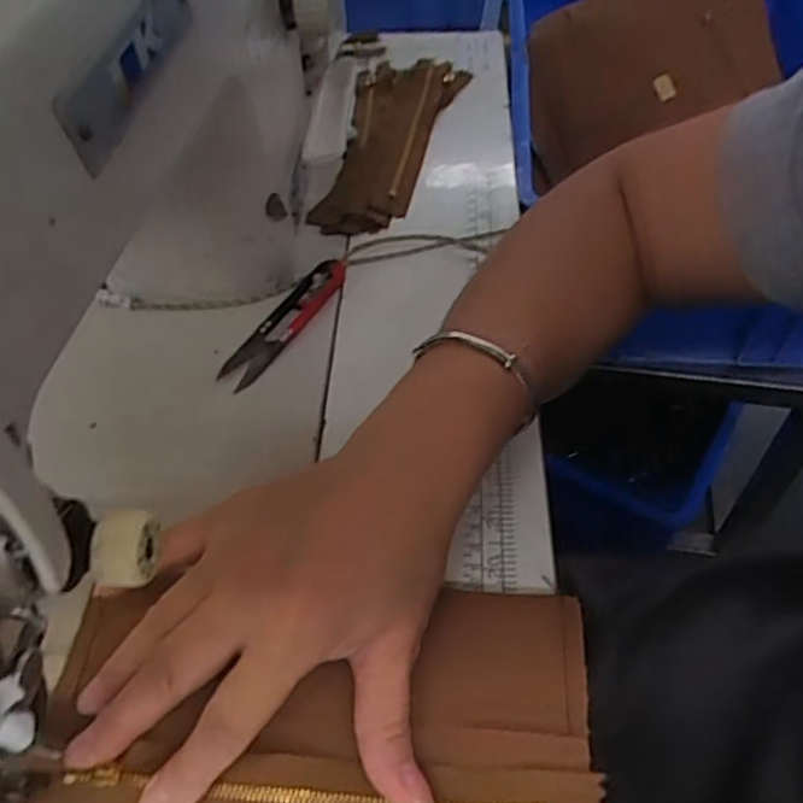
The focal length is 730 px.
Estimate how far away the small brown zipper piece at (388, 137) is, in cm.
54.5
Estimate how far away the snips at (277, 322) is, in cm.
42.6
